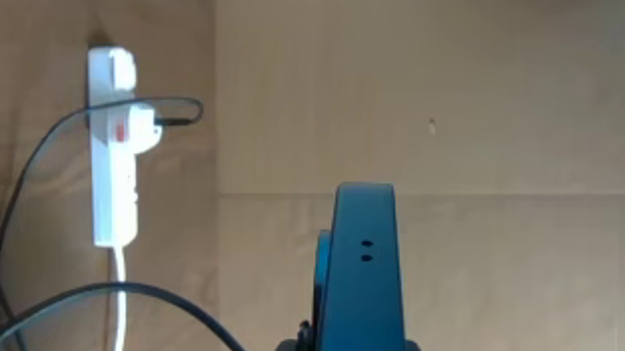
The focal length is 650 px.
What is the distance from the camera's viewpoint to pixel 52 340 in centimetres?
61.3

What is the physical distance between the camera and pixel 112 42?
727mm

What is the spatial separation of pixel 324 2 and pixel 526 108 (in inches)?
14.33

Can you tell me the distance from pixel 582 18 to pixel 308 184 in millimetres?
504

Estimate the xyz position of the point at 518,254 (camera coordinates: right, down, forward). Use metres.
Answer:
(0.325, 0.124, 1.009)

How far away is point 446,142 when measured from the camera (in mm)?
1021

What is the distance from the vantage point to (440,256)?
1.036 m

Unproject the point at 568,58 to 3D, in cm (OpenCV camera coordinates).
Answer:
(39.6, -18.1, 97.2)

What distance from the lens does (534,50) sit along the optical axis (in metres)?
0.982

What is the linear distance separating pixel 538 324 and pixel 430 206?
9.83 inches

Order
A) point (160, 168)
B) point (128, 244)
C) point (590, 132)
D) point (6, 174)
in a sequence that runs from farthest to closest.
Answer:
point (590, 132), point (160, 168), point (128, 244), point (6, 174)

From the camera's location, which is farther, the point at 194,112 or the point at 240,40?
the point at 240,40

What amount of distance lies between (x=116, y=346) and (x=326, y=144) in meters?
0.473

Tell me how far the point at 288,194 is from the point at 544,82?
0.447 meters

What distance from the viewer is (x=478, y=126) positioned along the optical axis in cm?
100.9

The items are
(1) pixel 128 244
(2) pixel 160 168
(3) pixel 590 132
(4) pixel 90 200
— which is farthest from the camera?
(3) pixel 590 132

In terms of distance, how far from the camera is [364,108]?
3.428 ft

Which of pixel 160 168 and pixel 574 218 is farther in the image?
pixel 574 218

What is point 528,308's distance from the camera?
1012 millimetres

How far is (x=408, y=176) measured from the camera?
3.405ft

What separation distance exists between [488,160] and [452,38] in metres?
0.201

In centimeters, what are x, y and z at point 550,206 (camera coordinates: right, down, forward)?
(37.2, 4.8, 99.4)

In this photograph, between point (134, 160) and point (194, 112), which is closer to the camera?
point (134, 160)
